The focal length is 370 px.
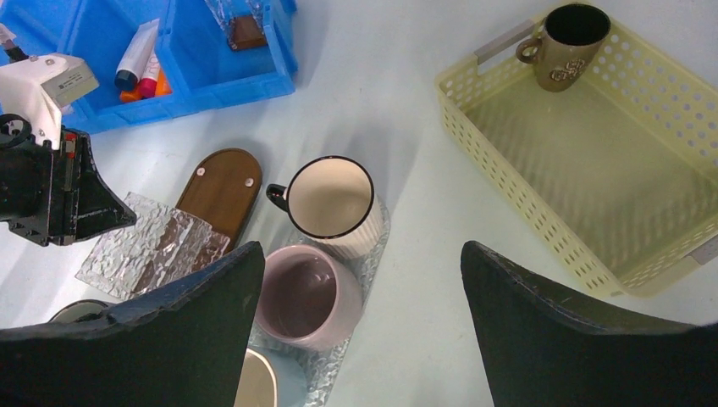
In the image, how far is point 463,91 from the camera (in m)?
0.444

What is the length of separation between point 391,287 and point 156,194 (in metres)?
0.363

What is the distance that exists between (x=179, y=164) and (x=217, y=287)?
495 millimetres

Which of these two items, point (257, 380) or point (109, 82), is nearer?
point (257, 380)

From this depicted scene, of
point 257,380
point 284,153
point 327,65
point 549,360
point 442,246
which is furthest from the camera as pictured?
point 327,65

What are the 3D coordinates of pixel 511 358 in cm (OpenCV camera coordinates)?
(4.1, 4.2, 9.9)

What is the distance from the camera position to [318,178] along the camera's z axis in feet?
1.272

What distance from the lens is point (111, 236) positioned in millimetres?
371

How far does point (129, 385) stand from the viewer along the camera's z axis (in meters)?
0.065

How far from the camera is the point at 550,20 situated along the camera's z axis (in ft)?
1.358

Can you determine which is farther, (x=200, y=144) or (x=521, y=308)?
(x=200, y=144)

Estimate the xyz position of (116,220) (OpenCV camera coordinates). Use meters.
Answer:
(-0.244, 0.015, 0.358)

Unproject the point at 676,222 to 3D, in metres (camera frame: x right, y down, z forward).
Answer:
(0.333, 0.018, 0.381)

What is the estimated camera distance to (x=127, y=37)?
24.40 inches

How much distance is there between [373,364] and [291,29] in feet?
1.720

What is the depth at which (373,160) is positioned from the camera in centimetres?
47.7

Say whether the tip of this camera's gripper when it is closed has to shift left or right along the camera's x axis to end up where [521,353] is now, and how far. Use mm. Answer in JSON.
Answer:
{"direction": "right", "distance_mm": 42}

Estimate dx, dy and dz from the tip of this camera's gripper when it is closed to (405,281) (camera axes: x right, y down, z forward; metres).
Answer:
(0.051, 0.068, 0.261)

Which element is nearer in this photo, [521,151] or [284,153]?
[521,151]

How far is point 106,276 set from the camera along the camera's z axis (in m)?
0.357

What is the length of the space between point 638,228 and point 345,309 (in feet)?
1.058

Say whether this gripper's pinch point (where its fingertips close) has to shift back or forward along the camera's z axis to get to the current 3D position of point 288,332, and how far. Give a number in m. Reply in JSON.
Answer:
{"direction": "forward", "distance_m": 0.226}

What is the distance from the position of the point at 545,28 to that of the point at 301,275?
0.390m

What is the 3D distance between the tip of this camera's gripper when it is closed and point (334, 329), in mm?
217

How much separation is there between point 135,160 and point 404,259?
0.437 meters

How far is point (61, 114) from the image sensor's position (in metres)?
0.277

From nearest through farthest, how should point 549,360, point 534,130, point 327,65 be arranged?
1. point 549,360
2. point 534,130
3. point 327,65
